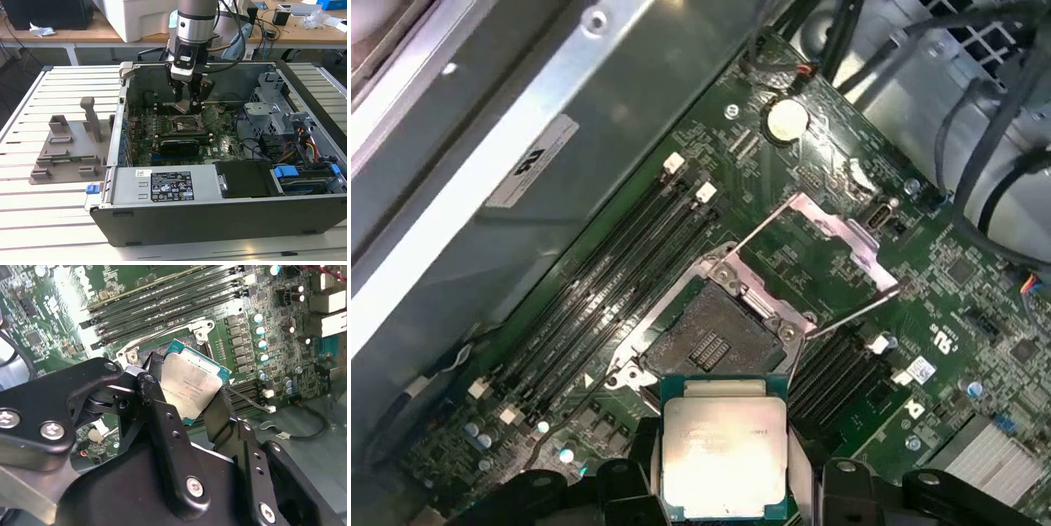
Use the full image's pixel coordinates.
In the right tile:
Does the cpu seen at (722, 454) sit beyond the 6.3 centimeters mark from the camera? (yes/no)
Yes
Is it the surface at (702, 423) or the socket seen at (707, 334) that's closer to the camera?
surface at (702, 423)
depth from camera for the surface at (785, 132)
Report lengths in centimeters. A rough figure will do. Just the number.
22
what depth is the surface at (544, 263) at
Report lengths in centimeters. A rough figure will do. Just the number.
21
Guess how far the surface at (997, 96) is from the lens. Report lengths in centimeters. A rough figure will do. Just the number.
23
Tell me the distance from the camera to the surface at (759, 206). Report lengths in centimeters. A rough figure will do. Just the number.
23
